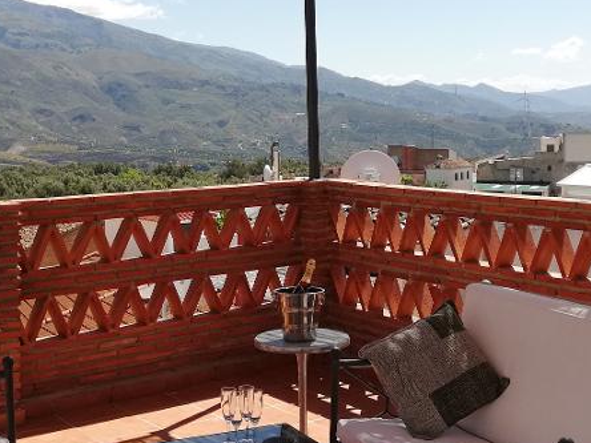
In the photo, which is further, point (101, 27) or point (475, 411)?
point (101, 27)

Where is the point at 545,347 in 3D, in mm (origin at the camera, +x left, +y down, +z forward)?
(-915, 463, 3359)

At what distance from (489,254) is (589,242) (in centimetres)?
65

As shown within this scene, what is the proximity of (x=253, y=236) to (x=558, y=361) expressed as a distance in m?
2.89

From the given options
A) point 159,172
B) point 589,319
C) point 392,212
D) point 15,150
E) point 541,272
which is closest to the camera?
point 589,319

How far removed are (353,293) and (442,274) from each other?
0.89 meters

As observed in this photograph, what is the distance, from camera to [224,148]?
1261 inches

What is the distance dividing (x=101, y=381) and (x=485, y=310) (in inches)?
103

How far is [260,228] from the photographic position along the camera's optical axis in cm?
592

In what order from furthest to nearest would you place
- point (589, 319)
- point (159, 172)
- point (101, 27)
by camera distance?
point (101, 27) → point (159, 172) → point (589, 319)

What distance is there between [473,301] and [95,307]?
2447mm

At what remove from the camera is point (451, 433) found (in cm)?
356

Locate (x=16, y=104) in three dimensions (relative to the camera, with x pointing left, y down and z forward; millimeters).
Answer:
(11416, -4794, 36958)

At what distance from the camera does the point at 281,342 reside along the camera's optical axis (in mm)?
3863

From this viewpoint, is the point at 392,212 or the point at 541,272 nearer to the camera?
the point at 541,272

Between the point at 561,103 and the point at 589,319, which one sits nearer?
the point at 589,319

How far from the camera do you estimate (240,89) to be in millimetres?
41618

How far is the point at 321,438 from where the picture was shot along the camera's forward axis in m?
4.58

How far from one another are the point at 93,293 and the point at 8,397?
190 centimetres

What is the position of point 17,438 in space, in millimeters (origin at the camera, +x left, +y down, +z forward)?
(1437, 1122, 4744)

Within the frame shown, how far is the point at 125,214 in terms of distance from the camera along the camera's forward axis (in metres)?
5.27

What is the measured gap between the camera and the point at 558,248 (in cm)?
455

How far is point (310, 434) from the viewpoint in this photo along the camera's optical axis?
4649 mm
